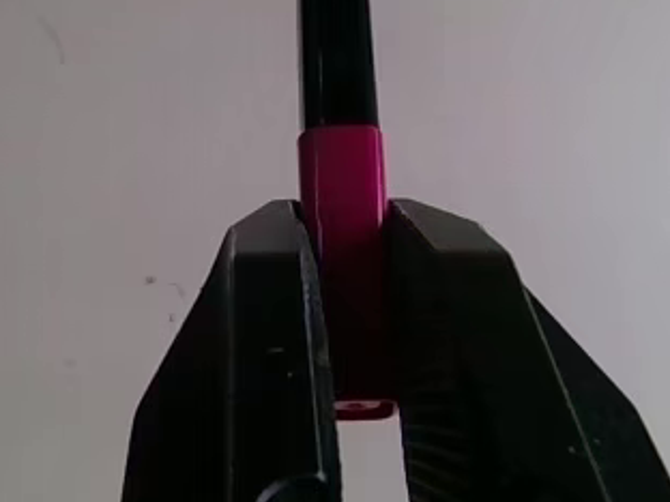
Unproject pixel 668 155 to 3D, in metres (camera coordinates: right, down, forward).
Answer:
(0.098, -0.029, 0.266)

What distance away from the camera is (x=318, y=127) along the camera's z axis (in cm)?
10.1

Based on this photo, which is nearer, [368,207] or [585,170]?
[368,207]

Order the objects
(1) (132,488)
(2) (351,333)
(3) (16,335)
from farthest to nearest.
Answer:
(3) (16,335)
(2) (351,333)
(1) (132,488)

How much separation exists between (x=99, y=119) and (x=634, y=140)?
0.515ft

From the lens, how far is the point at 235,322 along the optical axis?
0.234 feet

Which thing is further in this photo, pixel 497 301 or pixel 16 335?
pixel 16 335

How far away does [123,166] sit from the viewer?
20.4cm

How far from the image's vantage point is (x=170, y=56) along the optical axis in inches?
8.66

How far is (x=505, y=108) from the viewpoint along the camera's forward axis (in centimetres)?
24.8

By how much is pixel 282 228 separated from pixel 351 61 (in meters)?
0.028

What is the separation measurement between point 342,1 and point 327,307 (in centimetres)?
3.9

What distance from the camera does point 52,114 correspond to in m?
0.202

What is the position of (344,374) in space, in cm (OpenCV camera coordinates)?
(0.1, 1.3, 9.2)

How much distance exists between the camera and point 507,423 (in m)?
0.066

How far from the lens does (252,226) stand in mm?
89

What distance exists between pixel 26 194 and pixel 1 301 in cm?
2.7

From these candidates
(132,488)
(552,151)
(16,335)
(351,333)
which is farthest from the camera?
(552,151)

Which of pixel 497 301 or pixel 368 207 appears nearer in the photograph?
pixel 497 301

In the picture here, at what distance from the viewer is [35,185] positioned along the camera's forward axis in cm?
19.4

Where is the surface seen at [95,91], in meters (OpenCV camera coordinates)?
(-0.061, -0.041, 0.209)

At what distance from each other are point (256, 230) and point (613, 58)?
217 millimetres

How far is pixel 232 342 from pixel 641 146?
21.9 cm
